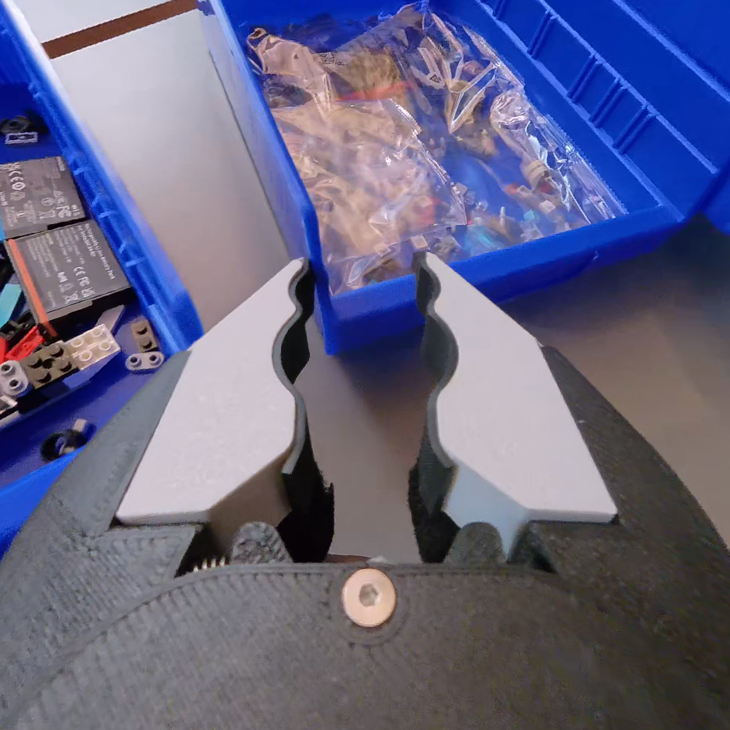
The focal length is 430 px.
Input: What's the depth to the spot at (219, 383)? In mm, please. Roughly is fine. Return JSON.
Output: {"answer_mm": 87}
Input: Give me the range from the camera to the spot at (552, 513). In mm, please. Roughly is fine. Return JSON.
Output: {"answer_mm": 66}
Input: What's the camera's distance to the spot at (654, 408)? In mm, please. Roughly is fine. Return JSON.
Output: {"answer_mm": 232}
Input: Along the viewing direction, how far away is the spot at (352, 332)? In mm, please. Roughly is fine. Return JSON.
Output: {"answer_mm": 173}
Input: quick q: the spot at (132, 538) under 100 mm from the cam? Return JSON.
Output: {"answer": true}
